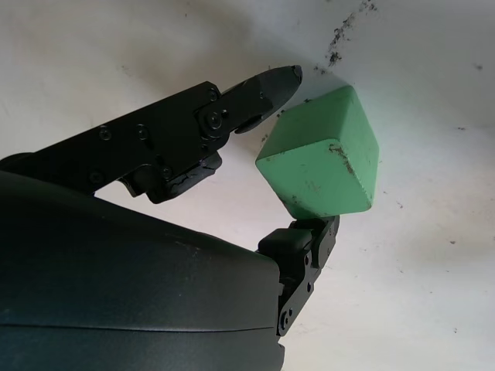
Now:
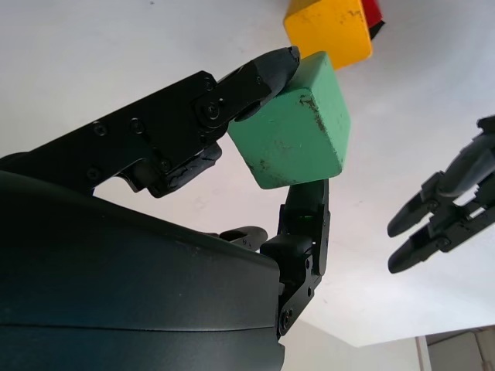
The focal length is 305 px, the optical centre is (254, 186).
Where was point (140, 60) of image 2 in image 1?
[240, 199]
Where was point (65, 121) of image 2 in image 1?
hidden
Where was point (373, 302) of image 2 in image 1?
out of view
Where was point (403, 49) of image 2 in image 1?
out of view
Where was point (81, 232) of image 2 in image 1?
on the gripper
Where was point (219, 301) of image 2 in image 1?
on the gripper
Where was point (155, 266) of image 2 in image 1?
on the gripper
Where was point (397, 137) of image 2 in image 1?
out of view
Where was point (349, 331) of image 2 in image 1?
out of view
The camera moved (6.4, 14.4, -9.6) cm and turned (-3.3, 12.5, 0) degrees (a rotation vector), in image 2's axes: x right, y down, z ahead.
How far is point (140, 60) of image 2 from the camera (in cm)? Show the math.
Same point in image 1: (240, 199)
Lens distortion: small
With the camera's turn undone = (240, 199) rotated by (3.3, -12.5, 0) degrees = (172, 182)
Disparity in y = 182 − 60 = 122 px
Pixels from centre = 182 − 186 = -4 px
Depth = (focal length × move down − pixels from centre × move ahead) / disparity = (305 × 14.4 − (-4) × (-9.6)) / 122 = (4392 − 38.4) / 122 = 4353.6 / 122 = 35.7 cm
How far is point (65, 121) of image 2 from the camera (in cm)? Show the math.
Same point in image 1: hidden, so can't triangulate
Depth ≈ 45.5 cm
